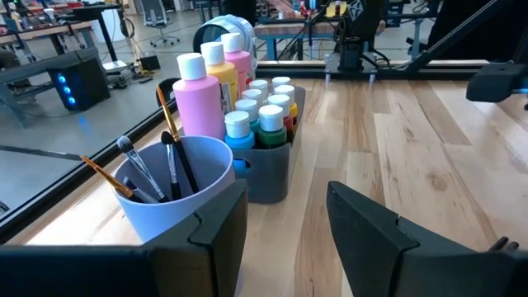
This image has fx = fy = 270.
how far do I still have to push forward to be even with the purple cup at [167, 218]
Round it.
Answer:
For the fingertips to be even with the purple cup at [167, 218], the arm must advance 1 inch.
Is moving up or moving down in the wrist cam view what aims the gripper at the purple cup at [167, 218]?
Answer:
Judging by the wrist camera, the tool tip reaches alignment with the purple cup at [167, 218] by moving down.
Does aligning the hand with the purple cup at [167, 218] involve moving right? (Y/N)
Answer:
N.
